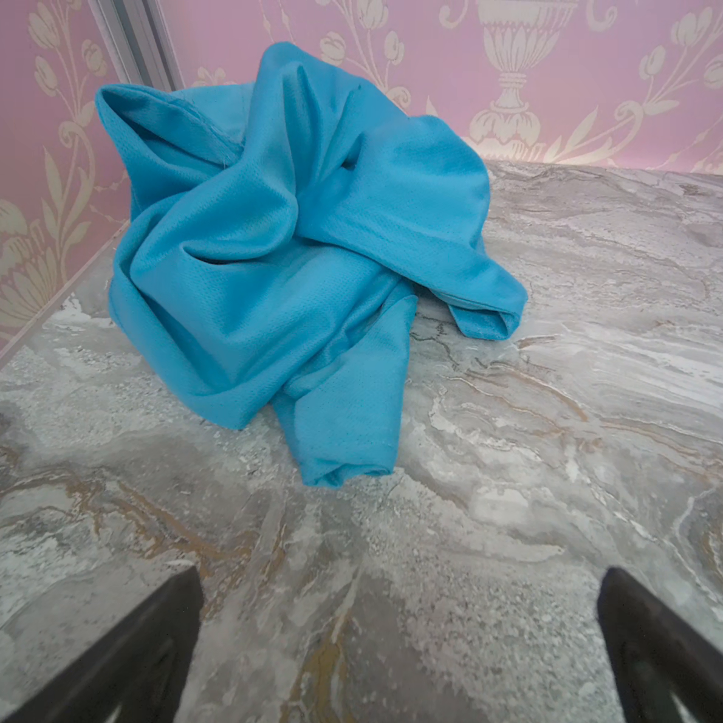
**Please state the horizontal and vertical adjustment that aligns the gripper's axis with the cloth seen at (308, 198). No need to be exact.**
left by 5cm; up by 6cm

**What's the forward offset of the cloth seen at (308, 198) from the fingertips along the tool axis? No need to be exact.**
18cm

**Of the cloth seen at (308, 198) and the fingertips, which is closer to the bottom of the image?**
the fingertips

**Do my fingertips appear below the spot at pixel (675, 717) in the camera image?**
no

